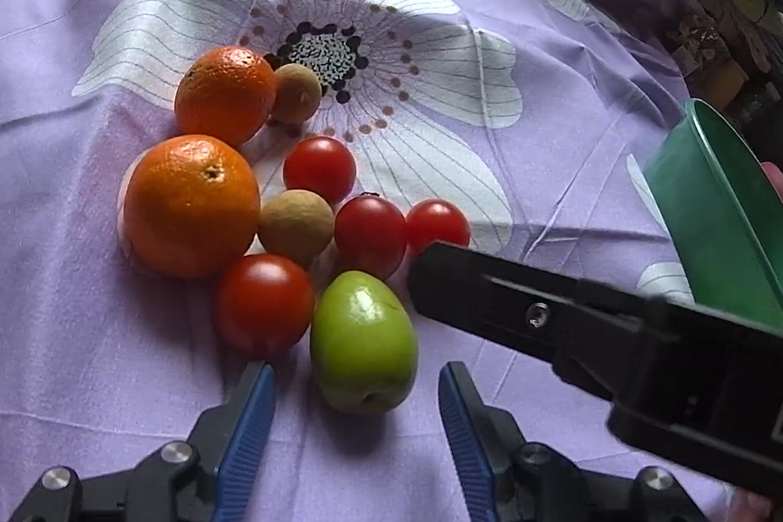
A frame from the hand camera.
What's the camera's distance to the purple flowered cloth at 16,298 (cm)?
9 cm.
What's the camera's distance to the green jujube at 363,341 (cm)?
12 cm.
What width must the gripper clear to close on the green jujube at 363,341 (cm)?
3 cm.
